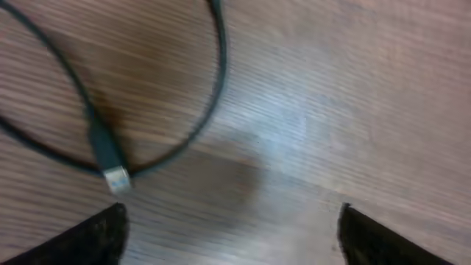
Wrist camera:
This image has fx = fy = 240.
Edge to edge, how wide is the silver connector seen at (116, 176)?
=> Around 1.4 centimeters
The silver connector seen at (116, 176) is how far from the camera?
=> Around 13.8 centimeters
